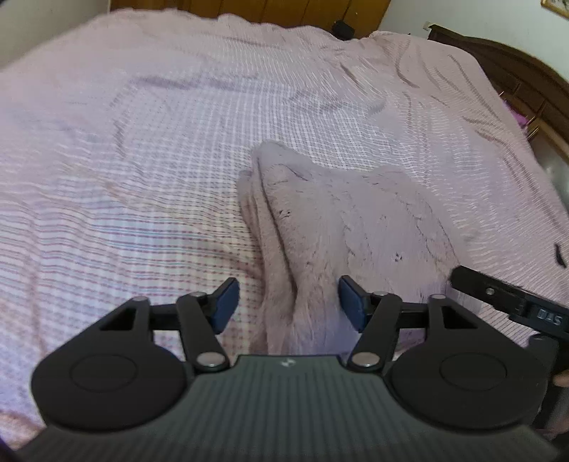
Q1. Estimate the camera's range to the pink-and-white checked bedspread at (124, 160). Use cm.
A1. about 23.4cm

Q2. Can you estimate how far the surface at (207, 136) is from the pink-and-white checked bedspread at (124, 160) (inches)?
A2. about 4.2in

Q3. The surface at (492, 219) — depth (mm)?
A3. about 423mm

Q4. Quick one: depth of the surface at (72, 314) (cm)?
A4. about 14.4cm

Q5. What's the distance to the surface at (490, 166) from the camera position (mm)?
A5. about 537mm

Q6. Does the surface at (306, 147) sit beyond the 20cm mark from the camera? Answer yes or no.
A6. yes

